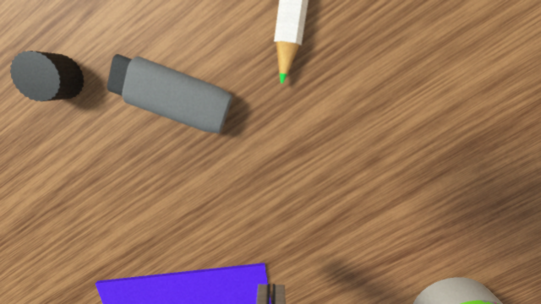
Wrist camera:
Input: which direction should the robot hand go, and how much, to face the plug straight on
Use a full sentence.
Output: Getting the TCP in line with the plug takes 1.6 in left and 2.8 in up.
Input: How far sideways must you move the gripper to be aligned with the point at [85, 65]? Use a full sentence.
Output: The arm's lateral step to align the jaws with the point at [85, 65] is 3.1 in left.
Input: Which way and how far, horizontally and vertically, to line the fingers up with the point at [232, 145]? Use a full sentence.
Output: To face the point at [232, 145] head-on, the hand should translate 0.7 in left and 1.9 in up.
